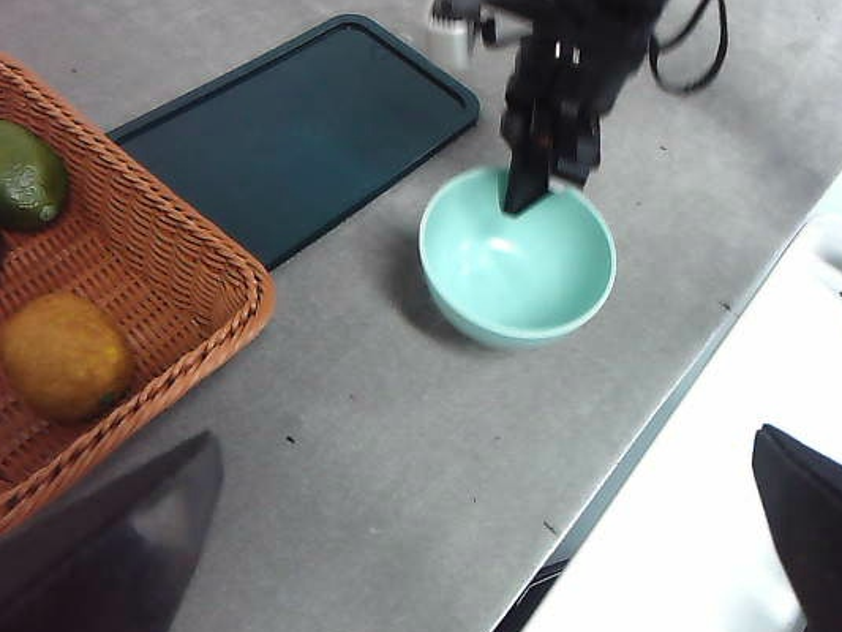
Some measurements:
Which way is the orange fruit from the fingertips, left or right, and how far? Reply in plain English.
Roughly 0.216 m to the left for the orange fruit.
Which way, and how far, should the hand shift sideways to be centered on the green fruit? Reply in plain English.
From here, 0.278 m to the left.
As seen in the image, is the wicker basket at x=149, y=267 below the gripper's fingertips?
No.
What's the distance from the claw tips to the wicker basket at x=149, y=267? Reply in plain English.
I'd put it at 0.385 m.
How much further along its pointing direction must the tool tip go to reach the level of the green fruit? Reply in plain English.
0.307 m.
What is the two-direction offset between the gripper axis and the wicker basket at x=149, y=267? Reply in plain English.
To center the wicker basket at x=149, y=267 on the tool axis, the gripper moves 0.211 m to the left and 0.080 m down.
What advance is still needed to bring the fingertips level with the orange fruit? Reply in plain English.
Around 0.222 m to go.
